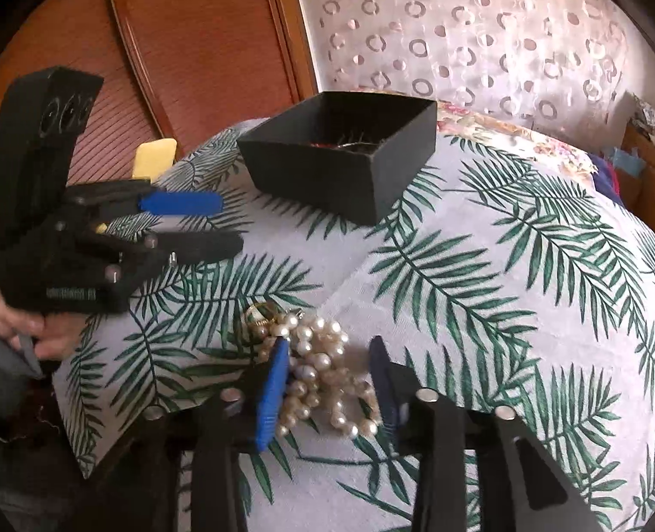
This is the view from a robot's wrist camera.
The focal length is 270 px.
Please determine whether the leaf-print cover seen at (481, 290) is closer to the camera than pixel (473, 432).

No.

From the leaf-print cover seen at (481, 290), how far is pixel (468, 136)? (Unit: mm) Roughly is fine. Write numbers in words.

Nine hundred eighty-one millimetres.

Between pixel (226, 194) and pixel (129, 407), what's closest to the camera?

Pixel (129, 407).

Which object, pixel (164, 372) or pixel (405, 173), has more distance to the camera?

Pixel (405, 173).

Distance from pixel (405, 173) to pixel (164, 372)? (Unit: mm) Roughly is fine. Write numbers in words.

Two hundred eighteen millimetres.

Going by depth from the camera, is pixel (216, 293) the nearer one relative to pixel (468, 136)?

Yes.

